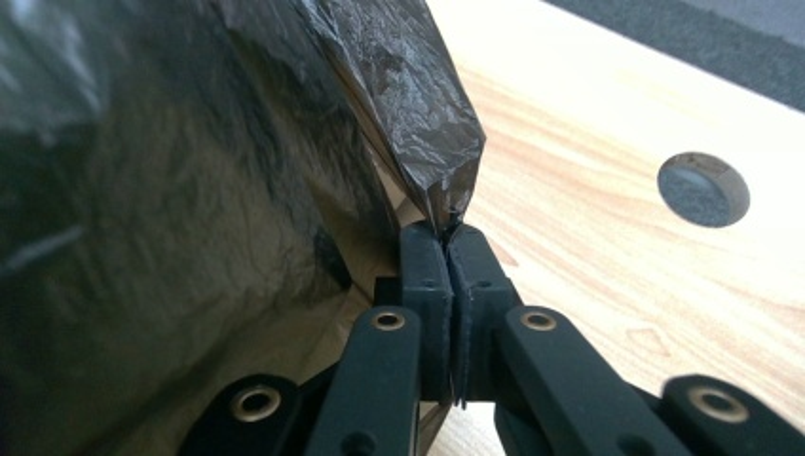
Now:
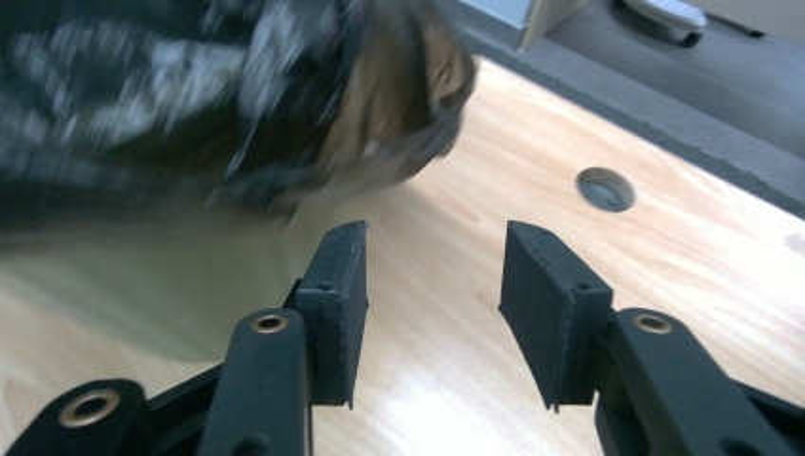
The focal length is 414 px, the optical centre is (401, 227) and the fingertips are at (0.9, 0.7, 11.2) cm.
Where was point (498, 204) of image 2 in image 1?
[543, 232]
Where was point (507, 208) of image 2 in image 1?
[557, 237]
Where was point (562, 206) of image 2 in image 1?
[639, 225]
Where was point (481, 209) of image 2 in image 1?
[519, 245]
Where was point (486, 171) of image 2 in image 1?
[523, 180]
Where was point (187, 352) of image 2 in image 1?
out of view
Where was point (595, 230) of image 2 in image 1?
[691, 262]
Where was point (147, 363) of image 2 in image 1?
out of view
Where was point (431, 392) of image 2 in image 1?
out of view
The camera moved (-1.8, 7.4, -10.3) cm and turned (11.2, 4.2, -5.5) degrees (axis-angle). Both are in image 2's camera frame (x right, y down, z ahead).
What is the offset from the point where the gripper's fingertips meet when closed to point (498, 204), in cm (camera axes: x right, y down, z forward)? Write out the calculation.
In image 1: (543, 232)
Lens distortion: small
Without the rotation = (543, 232) rotated by (-11.2, -4.2, 5.5) degrees = (508, 325)
Shift in y = 325 − 204 = 121 px
Pixels from centre = 325 − 227 = 98 px
Depth = (focal length × move down − pixels from centre × move ahead) ÷ shift = (414 × 7.4 − 98 × (-10.3)) ÷ 121 = (3063.6 − (-1009.4)) ÷ 121 = 4073 ÷ 121 = 33.7 cm
Right of the camera = (x − centre x) × depth ÷ focal length = (498 − 401) × 33.7 ÷ 414 = 7.9 cm
Down from the camera = (y − centre y) × depth ÷ focal length = (204 − 227) × 33.7 ÷ 414 = -1.9 cm
From the fingertips = (right, down, depth) − fingertips = (7.9, -1.9, 33.7) − (0.9, 0.7, 11.2) = (7.0, -2.6, 22.5) cm
Between the fingers? no
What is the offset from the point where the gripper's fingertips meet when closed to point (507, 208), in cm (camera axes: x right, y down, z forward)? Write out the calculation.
In image 1: (557, 237)
Lens distortion: small
Without the rotation = (557, 237) rotated by (-11.2, -4.2, 5.5) degrees = (521, 332)
Shift in y = 332 − 208 = 124 px
Pixels from centre = 332 − 227 = 105 px
Depth = (focal length × move down − pixels from centre × move ahead) ÷ shift = (414 × 7.4 − 105 × (-10.3)) ÷ 124 = (3063.6 − (-1081.5)) ÷ 124 = 4145.1 ÷ 124 = 33.4 cm
Right of the camera = (x − centre x) × depth ÷ focal length = (507 − 401) × 33.4 ÷ 414 = 8.6 cm
Down from the camera = (y − centre y) × depth ÷ focal length = (208 − 227) × 33.4 ÷ 414 = -1.5 cm
From the fingertips = (right, down, depth) − fingertips = (8.6, -1.5, 33.4) − (0.9, 0.7, 11.2) = (7.7, -2.2, 22.2) cm
Between the fingers? no
